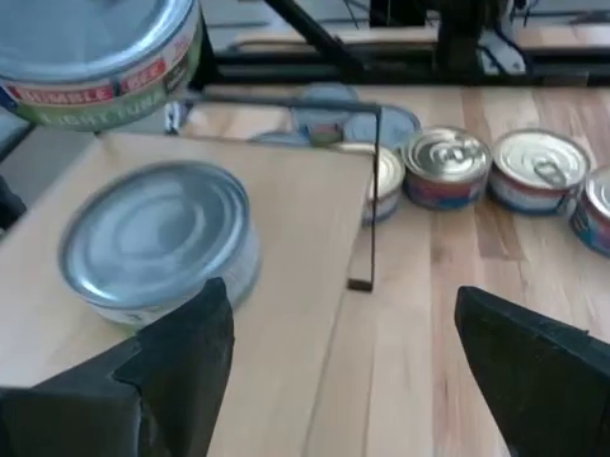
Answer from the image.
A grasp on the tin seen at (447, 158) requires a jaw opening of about 7.7 centimeters.
